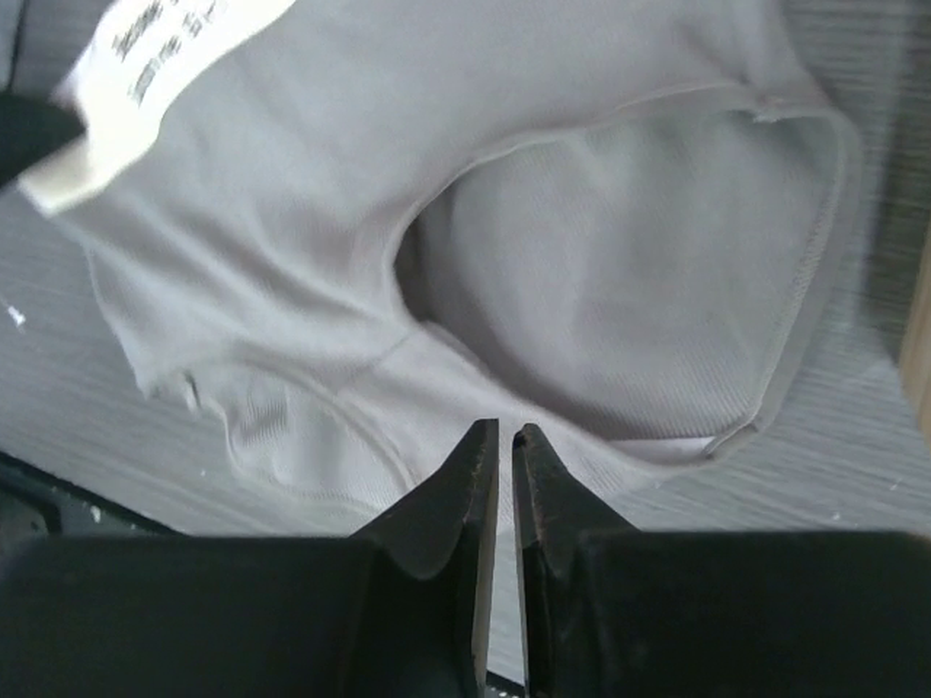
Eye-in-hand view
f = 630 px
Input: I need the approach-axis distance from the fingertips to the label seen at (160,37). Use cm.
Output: Looks like 14.6 cm.
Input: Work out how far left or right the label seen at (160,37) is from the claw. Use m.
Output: Looks like 0.121 m left.
